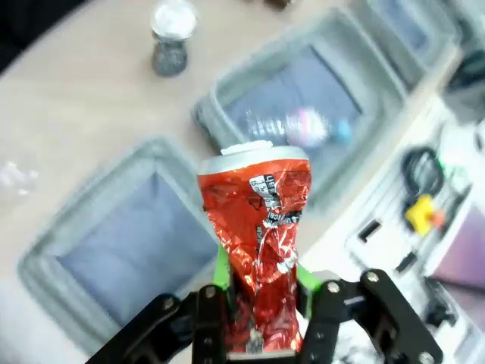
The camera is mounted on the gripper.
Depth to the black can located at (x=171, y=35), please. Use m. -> 0.274
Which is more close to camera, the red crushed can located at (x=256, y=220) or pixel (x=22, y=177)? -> red crushed can located at (x=256, y=220)
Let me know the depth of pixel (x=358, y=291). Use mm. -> 104
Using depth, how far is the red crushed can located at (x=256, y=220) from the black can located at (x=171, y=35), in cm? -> 25.8
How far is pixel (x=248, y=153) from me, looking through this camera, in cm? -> 11.8
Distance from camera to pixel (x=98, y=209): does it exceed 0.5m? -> No.
